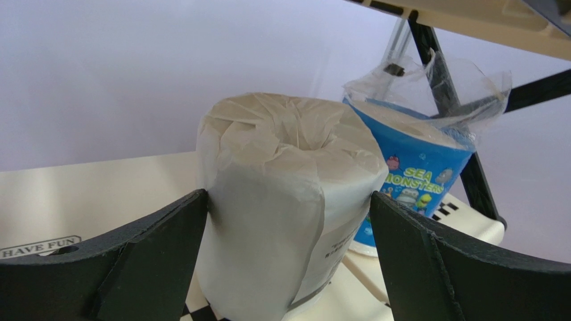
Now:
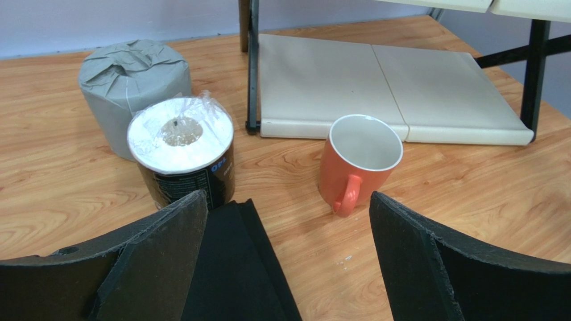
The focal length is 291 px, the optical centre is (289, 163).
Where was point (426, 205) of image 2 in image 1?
out of view
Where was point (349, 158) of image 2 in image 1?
out of view
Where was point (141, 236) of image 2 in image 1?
on the gripper
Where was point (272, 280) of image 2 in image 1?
out of view
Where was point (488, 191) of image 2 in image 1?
out of view
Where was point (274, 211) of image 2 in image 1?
out of view
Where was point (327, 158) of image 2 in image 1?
out of view
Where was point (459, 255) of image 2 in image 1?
on the gripper
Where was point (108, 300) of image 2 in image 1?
on the gripper
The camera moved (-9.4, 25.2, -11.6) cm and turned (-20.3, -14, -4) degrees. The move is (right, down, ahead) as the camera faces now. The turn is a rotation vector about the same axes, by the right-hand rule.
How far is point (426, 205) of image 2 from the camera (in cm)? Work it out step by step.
Same point in image 1: out of view, so can't triangulate
Estimated depth ≈ 39.7 cm
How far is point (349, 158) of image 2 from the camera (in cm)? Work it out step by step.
Same point in image 1: out of view, so can't triangulate
Estimated depth ≈ 36.5 cm
